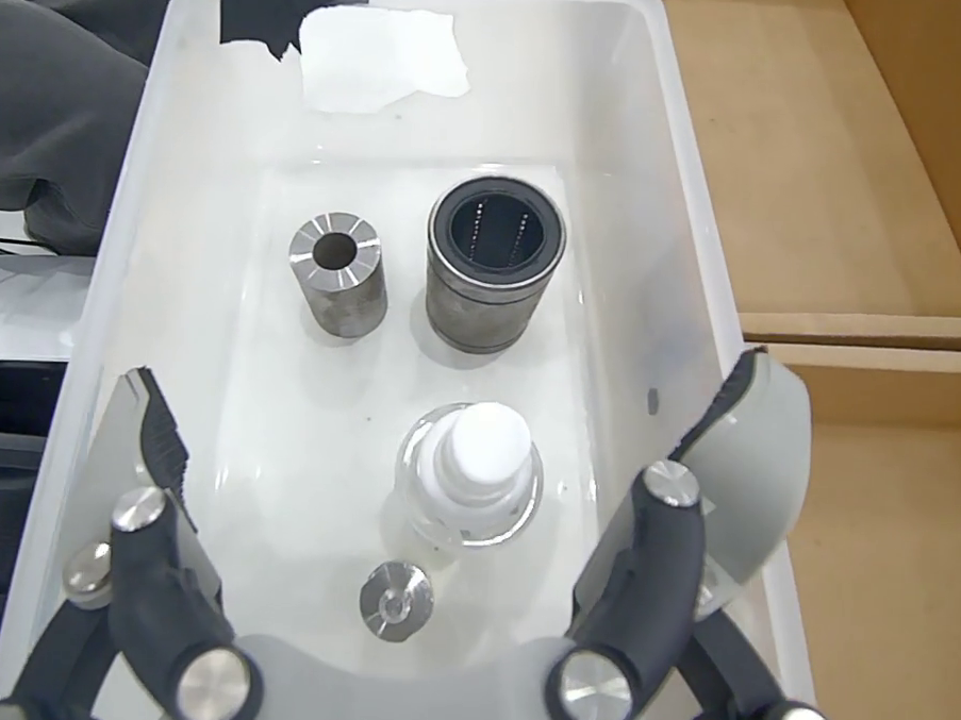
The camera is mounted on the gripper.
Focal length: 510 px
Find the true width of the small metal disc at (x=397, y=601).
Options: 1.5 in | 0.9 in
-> 0.9 in
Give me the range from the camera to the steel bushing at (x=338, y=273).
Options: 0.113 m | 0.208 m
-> 0.208 m
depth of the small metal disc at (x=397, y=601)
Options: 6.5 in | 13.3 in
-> 6.5 in
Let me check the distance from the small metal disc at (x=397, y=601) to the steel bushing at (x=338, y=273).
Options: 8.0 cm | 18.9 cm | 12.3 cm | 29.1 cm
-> 12.3 cm
